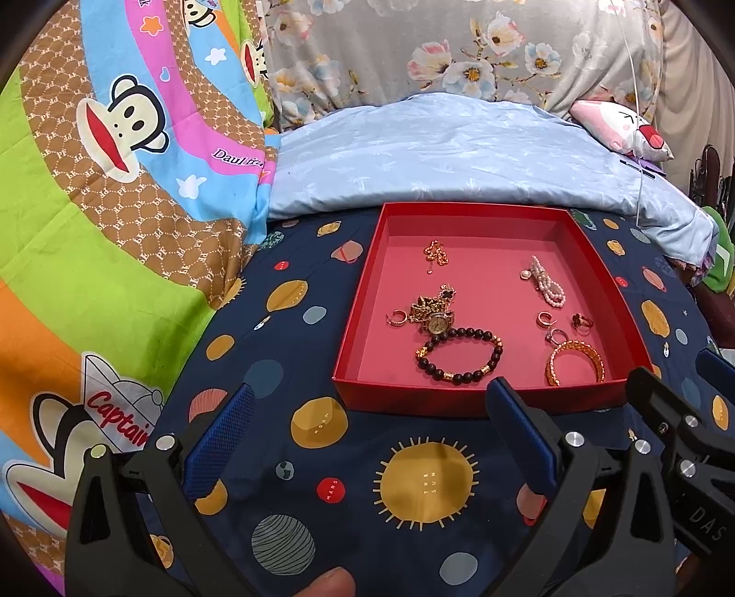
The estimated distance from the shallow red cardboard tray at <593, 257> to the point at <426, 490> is 26.9 cm.
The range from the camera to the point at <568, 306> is 23.7 cm.
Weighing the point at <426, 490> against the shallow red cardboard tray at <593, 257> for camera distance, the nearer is the point at <426, 490>.
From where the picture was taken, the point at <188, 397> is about 22.3 cm away.
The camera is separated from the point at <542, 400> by 15.7 cm.
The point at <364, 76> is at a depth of 85.5 cm.
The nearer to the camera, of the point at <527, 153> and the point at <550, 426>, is the point at <550, 426>.
